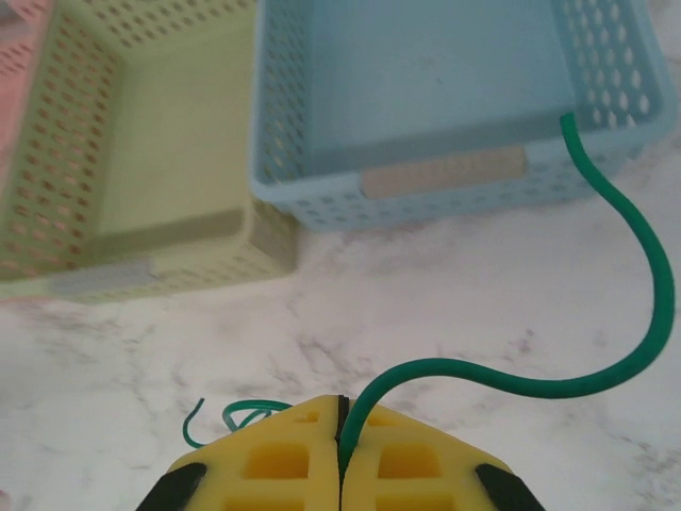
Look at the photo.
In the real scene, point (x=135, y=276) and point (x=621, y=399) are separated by 27.8 centimeters, point to point.
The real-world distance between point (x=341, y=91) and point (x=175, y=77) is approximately 18.3 centimeters.
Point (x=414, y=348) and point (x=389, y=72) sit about 21.6 centimeters from each other.
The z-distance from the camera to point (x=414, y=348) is 26.3 centimeters.
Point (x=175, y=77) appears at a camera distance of 41.1 centimeters.
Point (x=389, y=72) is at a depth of 33.3 centimeters.
